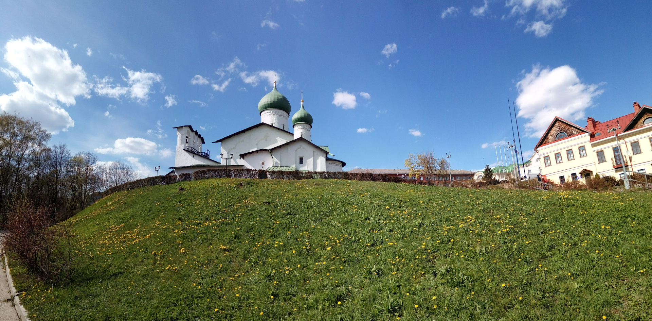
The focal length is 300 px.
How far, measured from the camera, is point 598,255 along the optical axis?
21.4 feet

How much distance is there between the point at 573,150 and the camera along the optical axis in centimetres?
3077

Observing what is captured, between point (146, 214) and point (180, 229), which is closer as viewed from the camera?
point (180, 229)

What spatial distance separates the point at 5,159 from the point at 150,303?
34.1 meters

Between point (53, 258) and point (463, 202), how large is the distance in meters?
15.6

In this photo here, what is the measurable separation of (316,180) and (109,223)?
1298cm

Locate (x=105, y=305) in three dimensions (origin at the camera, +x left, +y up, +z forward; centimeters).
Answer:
(548, -359, 738)

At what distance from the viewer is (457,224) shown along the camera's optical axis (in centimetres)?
941

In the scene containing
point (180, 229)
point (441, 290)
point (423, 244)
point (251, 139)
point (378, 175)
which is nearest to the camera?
point (441, 290)

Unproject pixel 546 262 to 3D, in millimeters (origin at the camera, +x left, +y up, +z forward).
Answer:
(-4926, -2275, 6656)

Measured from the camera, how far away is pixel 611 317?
490 centimetres

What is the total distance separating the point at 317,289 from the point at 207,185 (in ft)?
55.0

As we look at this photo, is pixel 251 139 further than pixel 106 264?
Yes

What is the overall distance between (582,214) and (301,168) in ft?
85.2

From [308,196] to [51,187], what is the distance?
36.6 metres

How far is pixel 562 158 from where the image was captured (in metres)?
31.6

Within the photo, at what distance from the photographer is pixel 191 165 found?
34719mm

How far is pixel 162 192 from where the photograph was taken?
21391mm

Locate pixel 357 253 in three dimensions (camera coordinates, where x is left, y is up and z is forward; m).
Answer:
(-0.88, -2.57, 8.23)

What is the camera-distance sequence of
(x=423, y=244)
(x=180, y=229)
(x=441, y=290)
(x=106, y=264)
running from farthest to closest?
(x=180, y=229), (x=106, y=264), (x=423, y=244), (x=441, y=290)

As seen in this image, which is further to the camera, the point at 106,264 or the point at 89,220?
the point at 89,220

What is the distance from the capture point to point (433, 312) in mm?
5562

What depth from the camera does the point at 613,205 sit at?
955 centimetres
